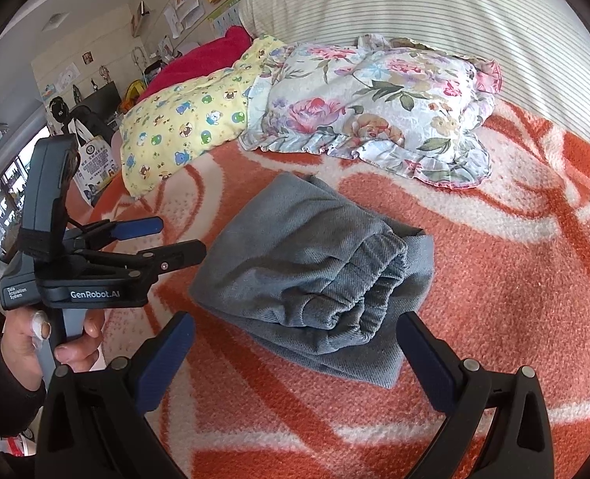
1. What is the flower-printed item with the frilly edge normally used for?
It is a pillow, normally used to rest your head on.
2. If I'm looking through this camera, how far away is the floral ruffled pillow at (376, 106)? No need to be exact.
approximately 0.29m
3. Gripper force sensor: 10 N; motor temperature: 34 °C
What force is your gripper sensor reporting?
My gripper force sensor is reporting 10 N.
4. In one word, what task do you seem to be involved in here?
Folding
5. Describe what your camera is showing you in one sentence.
A folded grey ribbed garment lies on an orange-red and cream patterned blanket, with patterned pillows behind it and a hand holding a black gripper at the left.
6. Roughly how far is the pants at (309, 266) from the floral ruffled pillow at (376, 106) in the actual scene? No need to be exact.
approximately 0.26m
